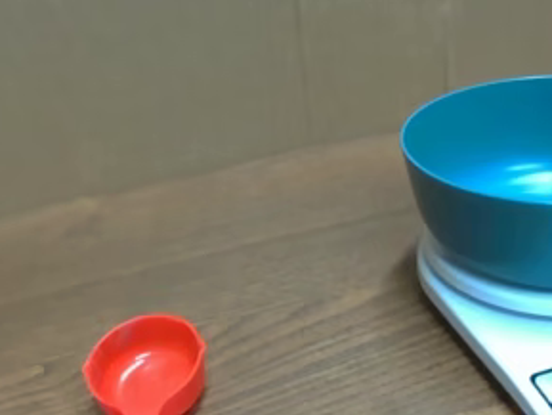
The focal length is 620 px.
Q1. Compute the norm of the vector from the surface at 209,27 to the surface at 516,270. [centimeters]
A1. 36.8 cm

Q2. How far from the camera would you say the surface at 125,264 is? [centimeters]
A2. 47.7 cm

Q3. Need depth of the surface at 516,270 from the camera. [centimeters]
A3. 31.3 cm

